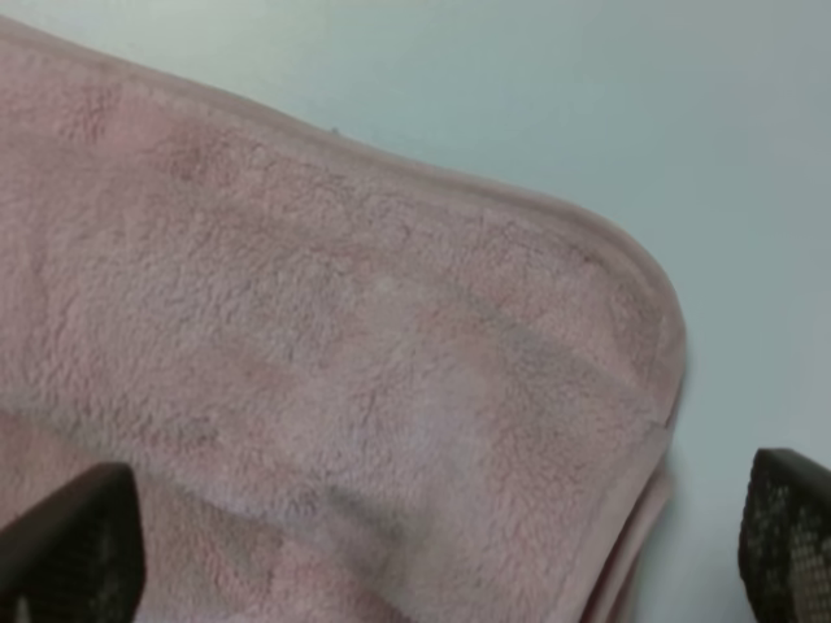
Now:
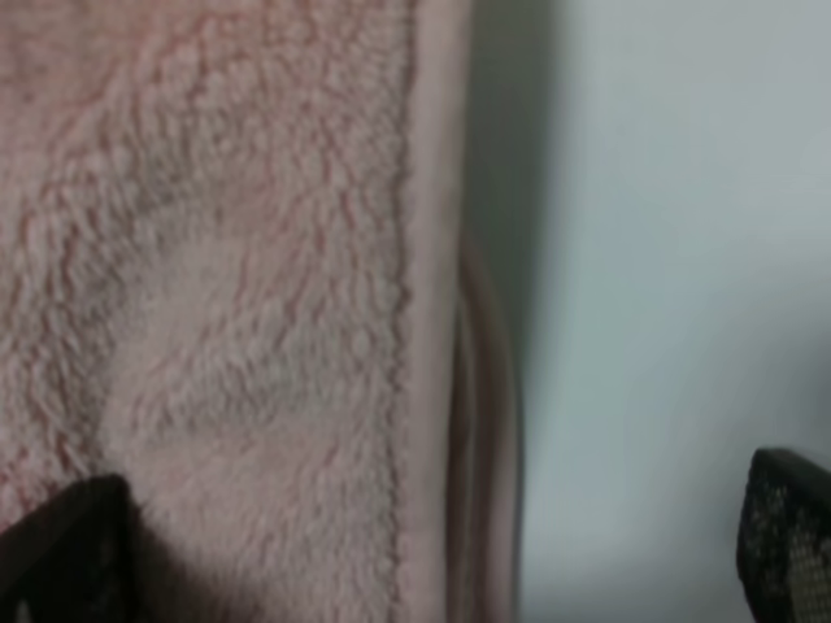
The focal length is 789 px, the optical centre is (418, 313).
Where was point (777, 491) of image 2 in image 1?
on the gripper
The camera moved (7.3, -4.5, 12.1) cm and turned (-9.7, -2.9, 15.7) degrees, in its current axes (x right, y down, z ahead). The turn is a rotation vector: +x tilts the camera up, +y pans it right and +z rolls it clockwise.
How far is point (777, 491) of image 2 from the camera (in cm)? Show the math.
Match in image 1: it moves with the camera, so can't triangulate
Depth ≈ 10.3 cm
